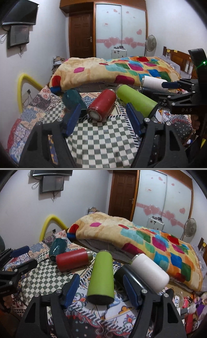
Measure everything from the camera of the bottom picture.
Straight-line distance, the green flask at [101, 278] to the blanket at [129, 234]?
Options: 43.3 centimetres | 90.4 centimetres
43.3 centimetres
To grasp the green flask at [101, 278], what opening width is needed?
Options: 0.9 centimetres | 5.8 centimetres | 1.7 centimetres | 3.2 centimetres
5.8 centimetres
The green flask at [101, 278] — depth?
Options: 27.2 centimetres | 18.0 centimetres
18.0 centimetres
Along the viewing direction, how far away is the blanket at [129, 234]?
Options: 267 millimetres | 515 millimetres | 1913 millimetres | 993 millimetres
515 millimetres
